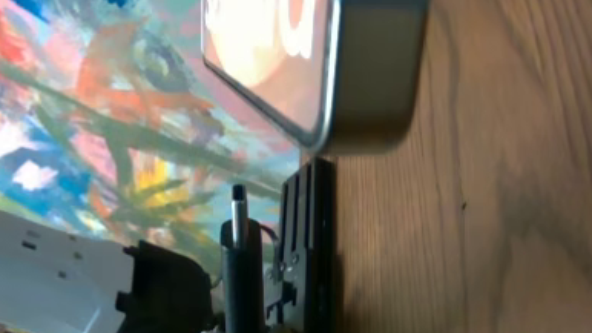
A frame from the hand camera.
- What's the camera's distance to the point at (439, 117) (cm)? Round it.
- 39 centimeters
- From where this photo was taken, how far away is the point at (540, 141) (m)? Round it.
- 0.30 meters
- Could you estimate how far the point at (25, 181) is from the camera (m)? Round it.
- 1.20 meters
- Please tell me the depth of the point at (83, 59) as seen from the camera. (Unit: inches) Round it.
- 35 inches
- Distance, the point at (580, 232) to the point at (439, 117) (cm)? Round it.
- 15 centimeters
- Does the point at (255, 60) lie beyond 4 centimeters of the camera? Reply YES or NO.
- YES
